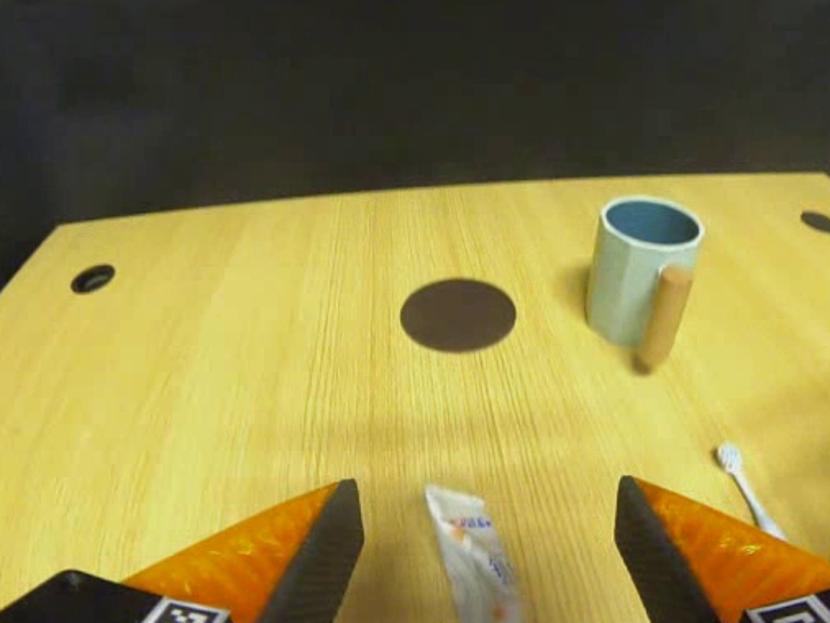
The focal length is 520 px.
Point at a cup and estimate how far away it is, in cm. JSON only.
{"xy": [637, 305], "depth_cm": 29.3}
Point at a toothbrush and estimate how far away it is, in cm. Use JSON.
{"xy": [724, 453], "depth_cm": 23.6}
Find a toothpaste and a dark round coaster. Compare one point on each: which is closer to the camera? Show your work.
Toothpaste: at (476, 563), depth ≈ 19.4 cm
Dark round coaster: at (461, 309), depth ≈ 34.5 cm
Comparison: 19.4 < 34.5
Closer: toothpaste
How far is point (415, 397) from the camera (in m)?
0.277
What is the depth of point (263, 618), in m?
0.068
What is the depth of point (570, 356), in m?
0.305
